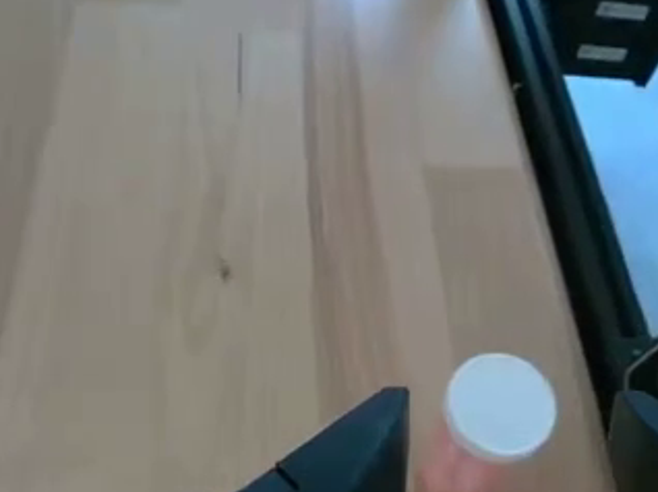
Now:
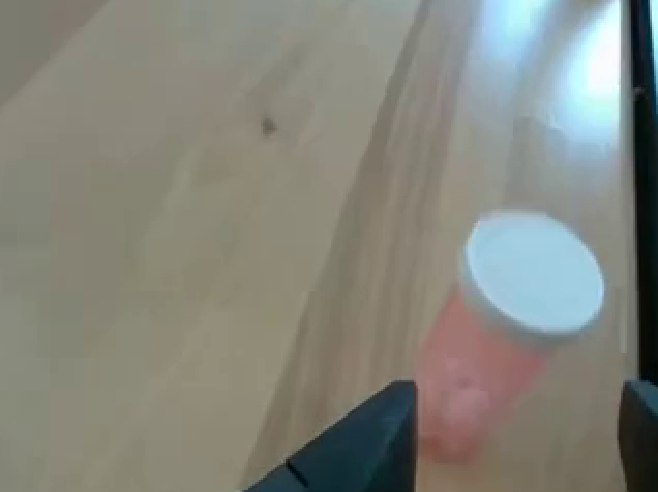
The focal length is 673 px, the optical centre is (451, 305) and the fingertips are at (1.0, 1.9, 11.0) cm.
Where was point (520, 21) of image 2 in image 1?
[390, 49]
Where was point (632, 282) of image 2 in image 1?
[559, 283]
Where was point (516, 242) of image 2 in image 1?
[483, 382]
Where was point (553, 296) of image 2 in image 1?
[523, 426]
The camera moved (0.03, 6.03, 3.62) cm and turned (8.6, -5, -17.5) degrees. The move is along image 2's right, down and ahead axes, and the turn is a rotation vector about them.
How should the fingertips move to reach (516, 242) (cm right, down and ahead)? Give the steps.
Same point in image 1: (483, 382)
Lens distortion: small
With the camera's turn undone = (483, 382) rotated by (-8.6, 5, 17.5) degrees = (502, 502)
Disparity in y = 502 - 242 = 260 px
Pixels from centre = 502 - 305 = 197 px
Depth = (focal length * move down - pixels from centre * move ahead) / disparity = (673 * 6.03 - 197 * 3.62) / 260 = (4058.19 - 713.14) / 260 = 3345.05 / 260 = 12.9 cm
Right of the camera = (x - centre x) * depth / focal length = (516 - 451) * 12.9 / 673 = 1.2 cm
Down from the camera = (y - centre y) * depth / focal length = (242 - 305) * 12.9 / 673 = -1.2 cm
From the fingertips = (right, down, depth) - fingertips = (1.2, -1.2, 12.9) - (1.0, 1.9, 11.0) = (0.2, -3.1, 1.9) cm
Would the fingertips close on that exact spot? no
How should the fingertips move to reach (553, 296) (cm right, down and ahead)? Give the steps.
Same point in image 1: (523, 426)
Lens distortion: small
With the camera's turn undone = (523, 426) rotated by (-8.6, 5, 17.5) degrees = (529, 561)
Disparity in y = 561 - 296 = 265 px
Pixels from centre = 561 - 305 = 256 px
Depth = (focal length * move down - pixels from centre * move ahead) / disparity = (673 * 6.03 - 256 * 3.62) / 265 = (4058.19 - 926.72) / 265 = 3131.47 / 265 = 11.8 cm
Right of the camera = (x - centre x) * depth / focal length = (553 - 451) * 11.8 / 673 = 1.8 cm
Down from the camera = (y - centre y) * depth / focal length = (296 - 305) * 11.8 / 673 = -0.2 cm
From the fingertips = (right, down, depth) - fingertips = (1.8, -0.2, 11.8) - (1.0, 1.9, 11.0) = (0.8, -2.1, 0.8) cm
Would the fingertips close on that exact spot? no
